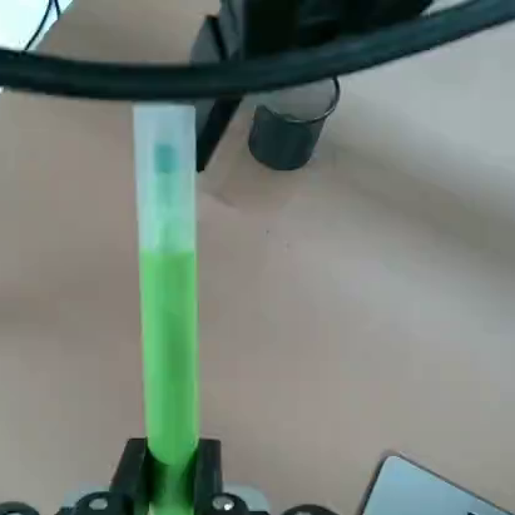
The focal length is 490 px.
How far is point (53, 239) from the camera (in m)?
0.561
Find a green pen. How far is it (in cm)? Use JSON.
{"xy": [168, 351], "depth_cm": 12.7}
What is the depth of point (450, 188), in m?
0.587
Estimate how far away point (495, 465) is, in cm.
49.7
